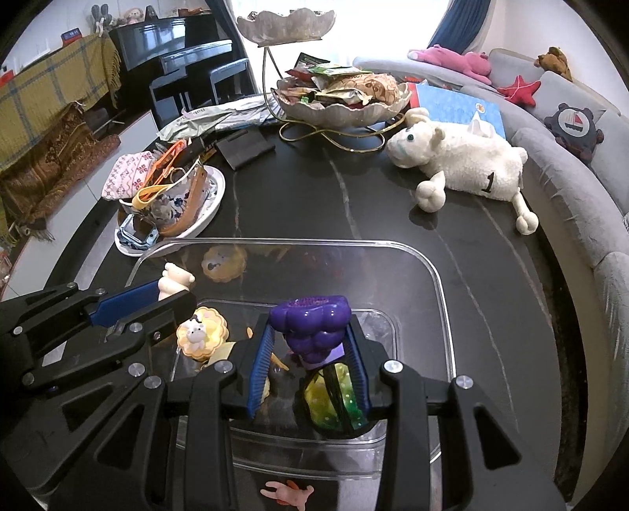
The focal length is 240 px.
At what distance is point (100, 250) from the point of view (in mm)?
924

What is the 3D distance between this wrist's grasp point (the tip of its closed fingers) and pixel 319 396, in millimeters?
58

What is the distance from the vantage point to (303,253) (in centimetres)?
18.1

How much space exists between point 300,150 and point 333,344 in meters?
0.42

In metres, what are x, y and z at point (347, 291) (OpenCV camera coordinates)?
(0.037, 0.033, 0.222)

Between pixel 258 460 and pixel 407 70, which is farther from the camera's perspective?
pixel 407 70

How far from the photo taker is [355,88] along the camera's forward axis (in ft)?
1.13

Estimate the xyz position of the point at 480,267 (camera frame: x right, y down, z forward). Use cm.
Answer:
(22.4, 1.5, 25.4)

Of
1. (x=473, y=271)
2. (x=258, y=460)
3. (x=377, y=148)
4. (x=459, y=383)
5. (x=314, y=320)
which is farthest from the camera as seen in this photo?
(x=377, y=148)

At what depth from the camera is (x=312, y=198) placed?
34.6 cm

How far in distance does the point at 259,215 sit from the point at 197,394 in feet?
0.96

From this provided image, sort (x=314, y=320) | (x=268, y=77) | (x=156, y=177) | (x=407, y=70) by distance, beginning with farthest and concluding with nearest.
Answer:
1. (x=268, y=77)
2. (x=407, y=70)
3. (x=156, y=177)
4. (x=314, y=320)

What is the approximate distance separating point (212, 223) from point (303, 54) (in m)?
0.47

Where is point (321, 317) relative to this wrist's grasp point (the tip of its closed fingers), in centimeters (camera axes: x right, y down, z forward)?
(0.5, -1.1, -2.9)

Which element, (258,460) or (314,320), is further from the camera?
(258,460)

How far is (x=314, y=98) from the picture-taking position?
369 mm

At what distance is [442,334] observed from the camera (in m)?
0.12

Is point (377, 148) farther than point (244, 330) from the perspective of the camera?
Yes

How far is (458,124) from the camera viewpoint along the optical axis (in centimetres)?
31.2

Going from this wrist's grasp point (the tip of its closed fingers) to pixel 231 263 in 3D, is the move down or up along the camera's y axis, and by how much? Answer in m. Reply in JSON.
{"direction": "up", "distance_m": 0.031}

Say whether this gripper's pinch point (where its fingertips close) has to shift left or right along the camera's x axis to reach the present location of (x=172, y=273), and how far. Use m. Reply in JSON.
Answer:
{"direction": "left", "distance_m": 0.083}

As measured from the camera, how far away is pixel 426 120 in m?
0.32

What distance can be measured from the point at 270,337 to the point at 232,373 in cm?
3.5

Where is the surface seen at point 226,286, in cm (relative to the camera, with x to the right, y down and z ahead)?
(-8.4, 3.2, 23.9)

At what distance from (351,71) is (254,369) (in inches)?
19.59

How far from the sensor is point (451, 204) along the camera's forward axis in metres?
0.33

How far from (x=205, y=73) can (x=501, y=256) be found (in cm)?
207.0
